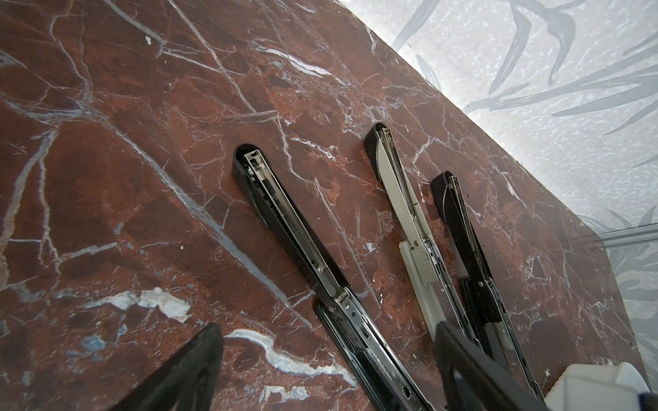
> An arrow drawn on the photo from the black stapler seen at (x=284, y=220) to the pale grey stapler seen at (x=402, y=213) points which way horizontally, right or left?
Right.
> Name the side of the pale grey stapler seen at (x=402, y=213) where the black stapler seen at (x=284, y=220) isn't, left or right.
Right.
